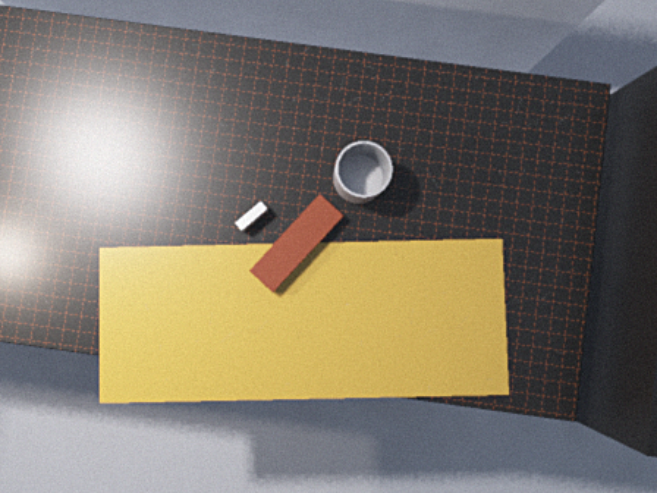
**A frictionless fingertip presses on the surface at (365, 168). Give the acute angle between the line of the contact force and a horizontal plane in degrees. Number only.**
89

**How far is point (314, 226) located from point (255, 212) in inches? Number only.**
3.8

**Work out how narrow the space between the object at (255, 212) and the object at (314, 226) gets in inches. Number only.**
1.7

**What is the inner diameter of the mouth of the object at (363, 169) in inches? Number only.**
3.1

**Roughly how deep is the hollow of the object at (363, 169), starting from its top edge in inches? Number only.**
3.6

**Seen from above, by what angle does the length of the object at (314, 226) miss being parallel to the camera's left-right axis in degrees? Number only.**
47

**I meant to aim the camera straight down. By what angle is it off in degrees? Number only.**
4

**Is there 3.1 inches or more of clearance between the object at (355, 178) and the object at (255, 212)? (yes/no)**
yes

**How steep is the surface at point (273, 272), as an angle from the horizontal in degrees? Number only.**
0

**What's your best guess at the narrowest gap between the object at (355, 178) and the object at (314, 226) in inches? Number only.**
0.9

